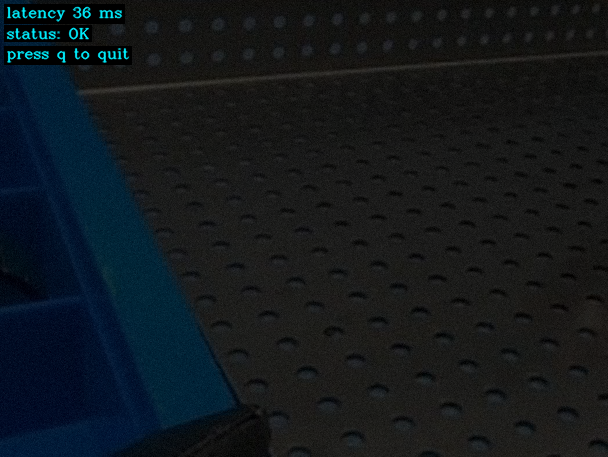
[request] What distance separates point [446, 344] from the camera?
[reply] 30.6 centimeters.
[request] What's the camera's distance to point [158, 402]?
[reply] 16.9 centimeters.
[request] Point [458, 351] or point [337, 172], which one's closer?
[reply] Point [458, 351].
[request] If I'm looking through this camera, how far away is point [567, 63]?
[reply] 54.5 centimeters.
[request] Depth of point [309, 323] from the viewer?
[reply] 31.5 centimeters.
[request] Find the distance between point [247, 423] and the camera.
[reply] 10.0 centimeters.
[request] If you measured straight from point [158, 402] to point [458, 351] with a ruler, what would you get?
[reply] 15.5 centimeters.
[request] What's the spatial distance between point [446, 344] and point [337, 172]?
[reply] 12.8 centimeters.
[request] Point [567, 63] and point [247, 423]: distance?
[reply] 49.1 centimeters.
